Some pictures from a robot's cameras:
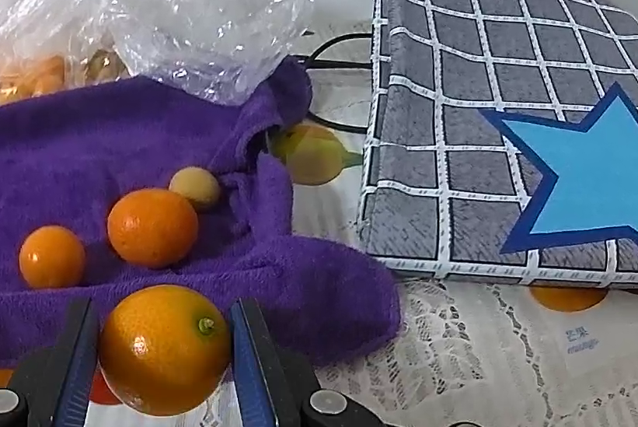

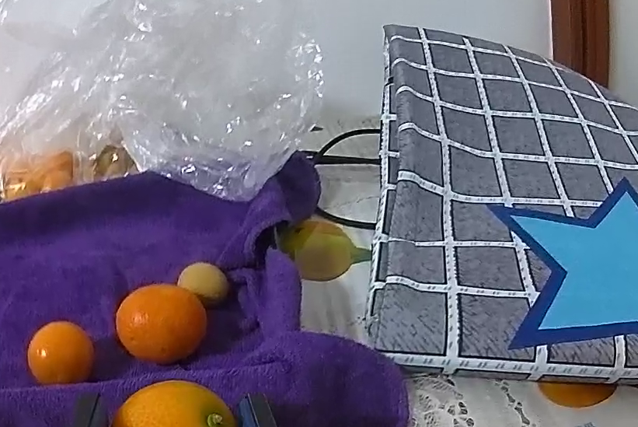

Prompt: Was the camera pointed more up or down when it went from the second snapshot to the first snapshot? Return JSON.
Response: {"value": "down"}

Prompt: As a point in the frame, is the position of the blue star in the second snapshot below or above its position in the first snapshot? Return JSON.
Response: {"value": "below"}

